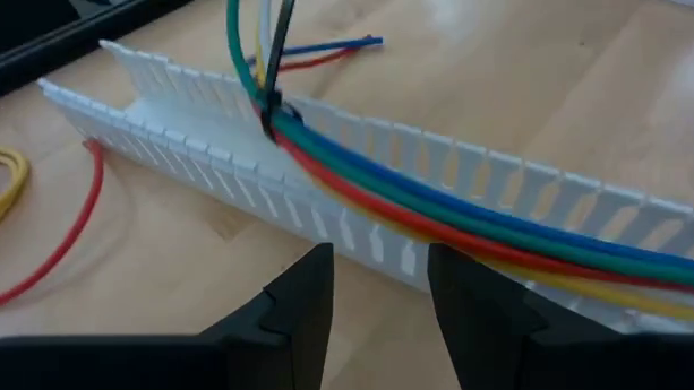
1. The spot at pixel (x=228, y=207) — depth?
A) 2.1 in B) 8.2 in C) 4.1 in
B
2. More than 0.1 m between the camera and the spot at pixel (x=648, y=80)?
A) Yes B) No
A
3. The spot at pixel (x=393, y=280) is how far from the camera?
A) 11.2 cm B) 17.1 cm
B
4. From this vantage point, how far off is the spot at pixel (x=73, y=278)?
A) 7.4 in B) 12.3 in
A
